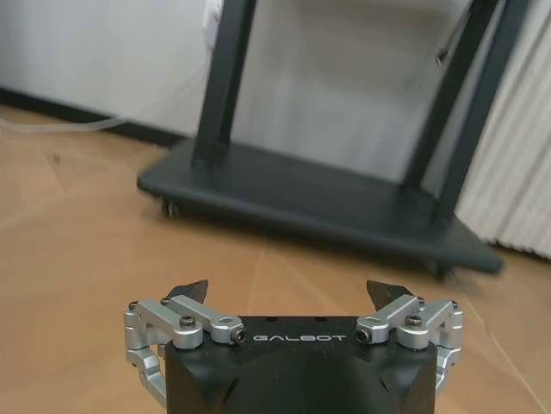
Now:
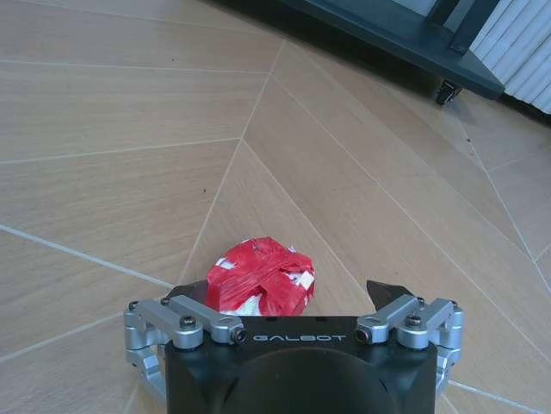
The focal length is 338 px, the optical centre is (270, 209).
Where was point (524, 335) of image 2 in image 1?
out of view
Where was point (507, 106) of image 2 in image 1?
[509, 256]
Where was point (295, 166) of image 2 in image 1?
out of view
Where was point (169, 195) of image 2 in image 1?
out of view
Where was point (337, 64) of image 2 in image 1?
[321, 267]
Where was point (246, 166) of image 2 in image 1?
out of view
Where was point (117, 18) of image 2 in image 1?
[72, 293]
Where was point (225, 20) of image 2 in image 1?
[196, 248]
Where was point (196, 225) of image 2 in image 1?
out of view
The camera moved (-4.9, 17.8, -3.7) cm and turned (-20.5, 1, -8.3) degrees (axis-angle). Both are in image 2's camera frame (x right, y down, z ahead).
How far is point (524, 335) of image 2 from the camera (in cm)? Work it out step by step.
In image 1: out of view, so can't triangulate
Depth by eye ≈ 33.5 cm
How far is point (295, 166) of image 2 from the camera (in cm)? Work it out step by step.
In image 1: out of view, so can't triangulate
Depth by eye ≈ 38.1 cm
